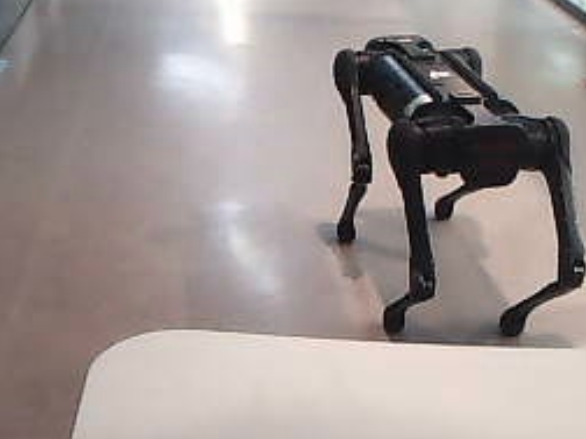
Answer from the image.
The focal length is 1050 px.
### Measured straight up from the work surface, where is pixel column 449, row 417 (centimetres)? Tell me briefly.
Its height is 0.0 centimetres.

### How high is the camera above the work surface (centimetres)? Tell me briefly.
It's 32.5 centimetres up.

